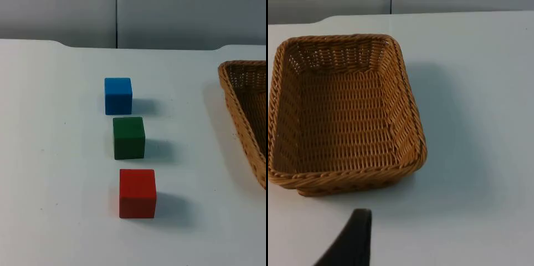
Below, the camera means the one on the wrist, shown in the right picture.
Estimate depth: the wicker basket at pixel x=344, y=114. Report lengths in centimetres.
53.1 centimetres
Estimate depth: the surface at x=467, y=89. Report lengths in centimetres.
59.2 centimetres
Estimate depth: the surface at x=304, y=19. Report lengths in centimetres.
78.9 centimetres
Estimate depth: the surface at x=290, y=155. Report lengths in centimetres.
44.7 centimetres
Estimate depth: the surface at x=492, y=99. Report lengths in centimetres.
57.9 centimetres
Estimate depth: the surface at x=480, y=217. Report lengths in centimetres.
42.8 centimetres
